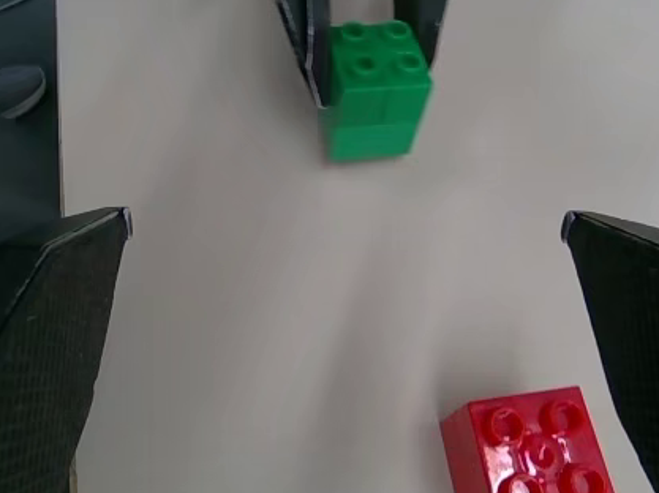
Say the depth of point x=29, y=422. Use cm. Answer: Depth: 6.5 cm.
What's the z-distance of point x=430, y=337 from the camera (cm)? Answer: Looks like 20.2 cm.
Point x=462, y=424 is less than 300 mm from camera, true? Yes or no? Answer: yes
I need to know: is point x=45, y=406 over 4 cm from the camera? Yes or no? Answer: yes
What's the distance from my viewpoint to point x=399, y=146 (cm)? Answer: Point x=399, y=146 sits about 21.8 cm away.
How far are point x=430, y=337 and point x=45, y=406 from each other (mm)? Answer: Approximately 148 mm.
